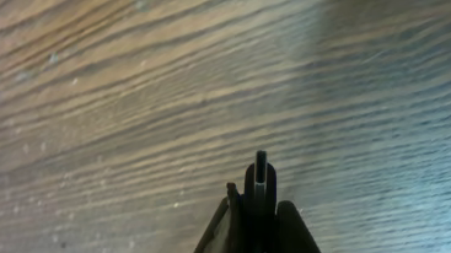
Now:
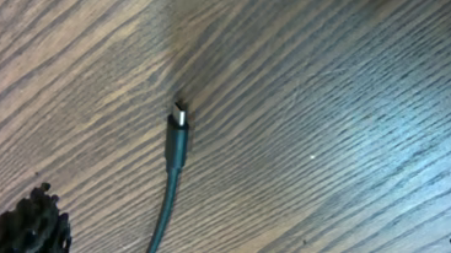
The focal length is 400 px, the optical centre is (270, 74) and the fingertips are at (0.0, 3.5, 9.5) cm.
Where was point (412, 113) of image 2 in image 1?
out of view
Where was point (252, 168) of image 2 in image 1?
out of view
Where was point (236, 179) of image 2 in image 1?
[443, 178]
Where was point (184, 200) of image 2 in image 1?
[366, 184]
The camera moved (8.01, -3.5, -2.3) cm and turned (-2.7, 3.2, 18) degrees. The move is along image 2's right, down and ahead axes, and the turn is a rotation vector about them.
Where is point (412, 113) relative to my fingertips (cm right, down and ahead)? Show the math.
Match in image 1: out of view, so can't triangulate
Depth by eye ≈ 15.4 cm
Right of the camera = (x − centre x) × depth ÷ focal length = (412 − 270) × 15.4 ÷ 400 = 5.5 cm
Down from the camera = (y − centre y) × depth ÷ focal length = (113 − 74) × 15.4 ÷ 400 = 1.5 cm
From the fingertips = (right, down, depth) − fingertips = (5.5, 1.5, 15.4) − (0.0, 3.5, 9.5) = (5.5, -2.0, 5.9) cm
Between the fingers? no
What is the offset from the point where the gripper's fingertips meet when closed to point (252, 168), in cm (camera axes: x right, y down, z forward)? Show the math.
Match in image 1: out of view, so can't triangulate
Depth by eye ≈ 17.5 cm
Right of the camera = (x − centre x) × depth ÷ focal length = (252 − 270) × 17.5 ÷ 400 = -0.8 cm
Down from the camera = (y − centre y) × depth ÷ focal length = (168 − 74) × 17.5 ÷ 400 = 4.1 cm
From the fingertips = (right, down, depth) − fingertips = (-0.8, 4.1, 17.5) − (0.0, 3.5, 9.5) = (-0.8, 0.6, 8.0) cm
Between the fingers? no
